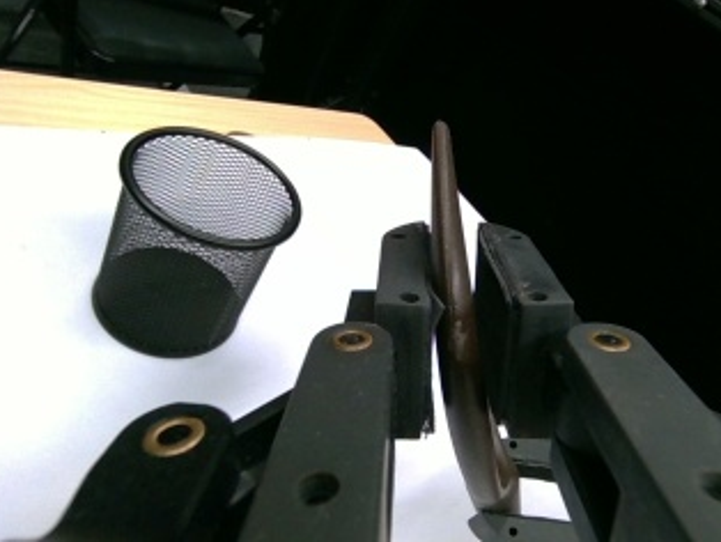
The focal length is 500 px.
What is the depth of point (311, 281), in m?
0.389
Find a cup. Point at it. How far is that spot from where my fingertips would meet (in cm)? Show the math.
Where the fingertips would meet: at (462, 295), depth ≈ 11.2 cm
Cup: at (205, 214), depth ≈ 30.5 cm
Forward = object depth - fingertip depth = 30.5 - 11.2 = 19.3 cm
Right of the fingertips ≈ -13.9 cm
Down from the fingertips ≈ -3.8 cm
Distance = √(forward² + right² + down²) = √(19.3² + (-13.9)² + (-3.8)²) = 24.1 cm
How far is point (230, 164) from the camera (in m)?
0.290
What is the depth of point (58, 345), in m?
0.254
